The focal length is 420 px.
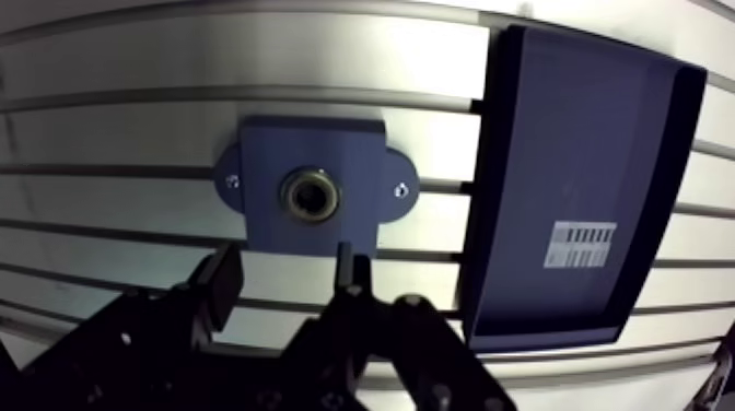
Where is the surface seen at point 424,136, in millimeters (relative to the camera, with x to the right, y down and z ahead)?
(34, -45, 230)

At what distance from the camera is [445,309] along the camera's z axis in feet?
0.95

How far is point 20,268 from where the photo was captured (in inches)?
11.36

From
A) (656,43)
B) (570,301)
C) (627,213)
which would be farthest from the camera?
(570,301)

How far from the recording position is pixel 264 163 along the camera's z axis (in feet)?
0.70

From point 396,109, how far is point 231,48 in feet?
0.32

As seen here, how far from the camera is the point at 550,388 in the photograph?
327 millimetres

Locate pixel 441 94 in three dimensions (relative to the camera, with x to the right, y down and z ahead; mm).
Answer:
(42, -66, 218)

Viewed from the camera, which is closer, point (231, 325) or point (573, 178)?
point (573, 178)

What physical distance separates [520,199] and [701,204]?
6.66 inches

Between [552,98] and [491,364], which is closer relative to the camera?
[552,98]

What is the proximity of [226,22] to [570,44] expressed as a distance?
0.19 meters

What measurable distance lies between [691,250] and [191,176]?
38.1 cm

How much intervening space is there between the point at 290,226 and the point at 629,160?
213 mm

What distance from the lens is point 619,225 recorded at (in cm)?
24.8

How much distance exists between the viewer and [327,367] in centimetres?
9.2

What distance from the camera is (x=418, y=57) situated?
209 mm

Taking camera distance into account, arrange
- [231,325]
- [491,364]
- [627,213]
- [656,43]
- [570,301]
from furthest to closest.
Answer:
[491,364] > [231,325] > [570,301] > [627,213] > [656,43]

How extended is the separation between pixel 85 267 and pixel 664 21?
446mm

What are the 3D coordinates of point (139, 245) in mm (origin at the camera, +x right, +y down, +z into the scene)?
(-159, 20, 268)

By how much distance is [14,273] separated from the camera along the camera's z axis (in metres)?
0.29

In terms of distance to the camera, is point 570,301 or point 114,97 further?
point 570,301

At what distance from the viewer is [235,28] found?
0.661ft
